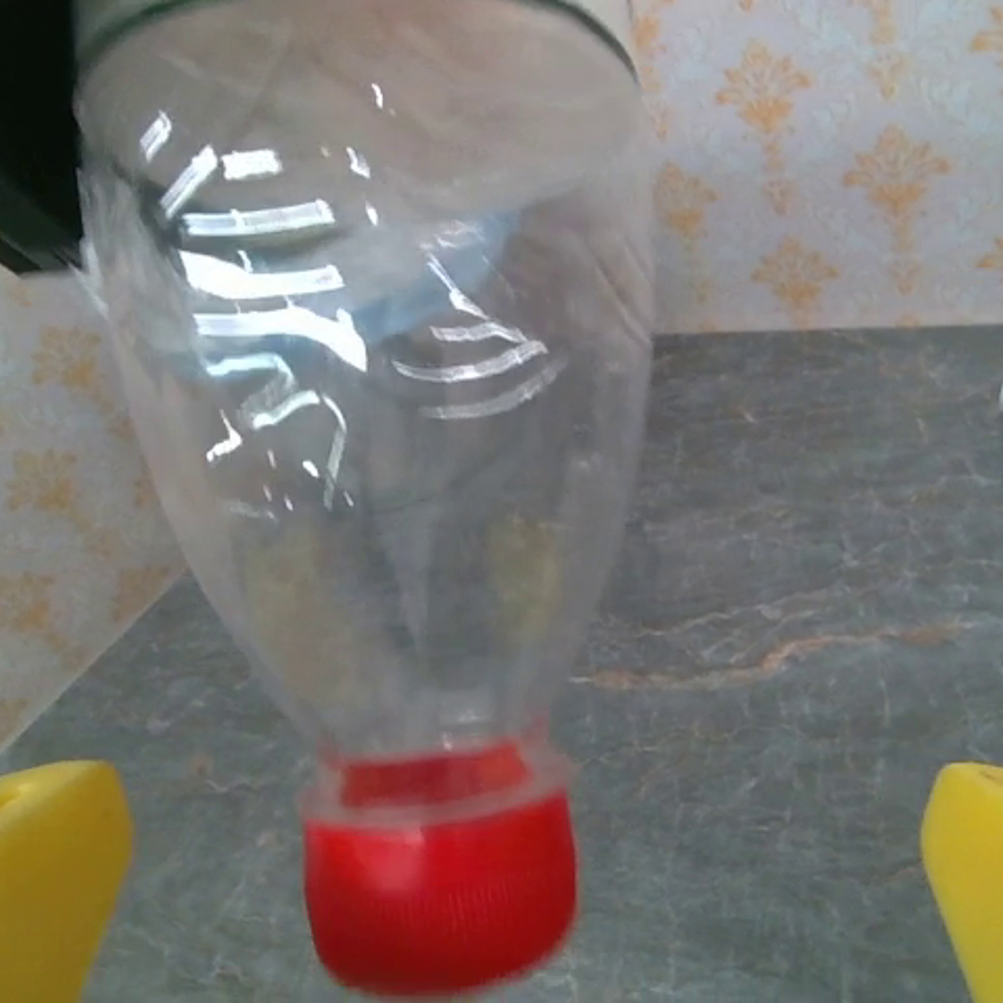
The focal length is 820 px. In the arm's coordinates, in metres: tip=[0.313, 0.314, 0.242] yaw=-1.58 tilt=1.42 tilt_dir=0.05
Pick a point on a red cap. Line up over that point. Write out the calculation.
Red cap: pixel (435, 907)
Where the gripper would land: (534, 811)
Error right in the image: about -0.009 m
Error up in the image: about -0.013 m
Image right, in the arm's axes = (cos(yaw), sin(yaw)) = (cos(-1.58), sin(-1.58)) = (-0.009, -1.000)
Image up, in the arm's axes = (-sin(yaw), cos(yaw)) = (1.000, -0.009)
Move = error right * image right + error up * image up = -0.009 * (-0.009, -1.000) + (-0.013) * (1.000, -0.009) = (-0.013, 0.009) m
New position = tip + move = (0.313, 0.314) + (-0.013, 0.009) = (0.300, 0.323) m
Length of the move = sqrt((-0.013)^2 + 0.009^2) = 0.016 m
Lined up before moving (within 0.02 m)? 0.016 < 0.02, so yes
